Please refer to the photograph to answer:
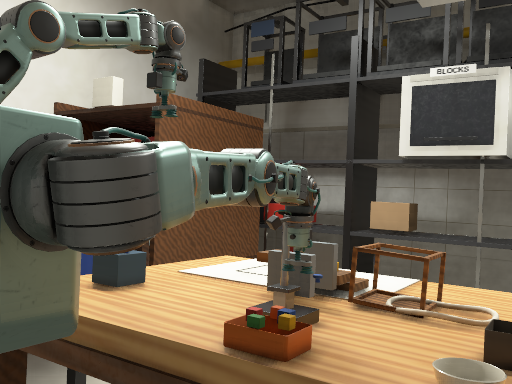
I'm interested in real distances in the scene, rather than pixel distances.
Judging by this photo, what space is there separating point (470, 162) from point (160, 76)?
9.092 ft

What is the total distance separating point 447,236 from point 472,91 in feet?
3.625

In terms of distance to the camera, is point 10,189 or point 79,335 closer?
point 10,189

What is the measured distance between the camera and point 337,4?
16.871 ft

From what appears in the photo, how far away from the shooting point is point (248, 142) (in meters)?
3.885

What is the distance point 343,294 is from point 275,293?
0.419 m

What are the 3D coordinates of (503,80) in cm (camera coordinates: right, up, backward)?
(161.4, 72.7, -319.3)

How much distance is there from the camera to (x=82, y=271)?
243.9cm

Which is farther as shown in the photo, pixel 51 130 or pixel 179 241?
pixel 179 241

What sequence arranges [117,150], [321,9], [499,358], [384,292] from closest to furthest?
[117,150]
[499,358]
[384,292]
[321,9]

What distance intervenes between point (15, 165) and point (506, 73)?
335.5cm

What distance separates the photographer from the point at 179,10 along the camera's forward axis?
509.4 centimetres

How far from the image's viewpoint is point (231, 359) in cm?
93.5

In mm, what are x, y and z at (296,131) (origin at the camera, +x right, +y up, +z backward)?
(442, 661, -5350)

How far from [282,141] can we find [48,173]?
5.017 m

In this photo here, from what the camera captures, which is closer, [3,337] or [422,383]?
[3,337]

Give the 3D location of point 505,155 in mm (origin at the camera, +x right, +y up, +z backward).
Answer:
(1618, 237, -3176)

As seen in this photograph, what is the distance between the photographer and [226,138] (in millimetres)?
3642

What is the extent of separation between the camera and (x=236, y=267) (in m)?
2.000

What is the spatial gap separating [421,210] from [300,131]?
1540 mm

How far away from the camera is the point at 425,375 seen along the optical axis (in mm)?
879

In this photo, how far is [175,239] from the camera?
126.61 inches

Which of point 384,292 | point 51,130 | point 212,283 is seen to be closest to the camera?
point 51,130
